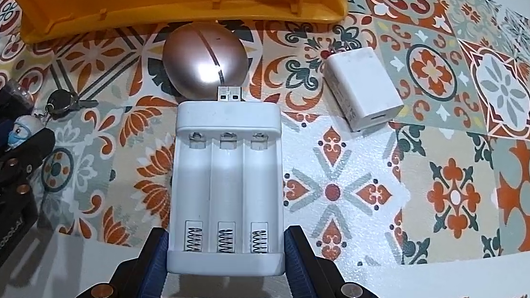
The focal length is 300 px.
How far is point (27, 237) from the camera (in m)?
0.17
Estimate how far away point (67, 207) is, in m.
0.18
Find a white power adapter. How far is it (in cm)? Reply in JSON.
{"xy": [356, 76], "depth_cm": 16.3}
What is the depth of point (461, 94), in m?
0.18
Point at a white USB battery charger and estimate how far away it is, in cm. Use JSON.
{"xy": [225, 228], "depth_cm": 11.9}
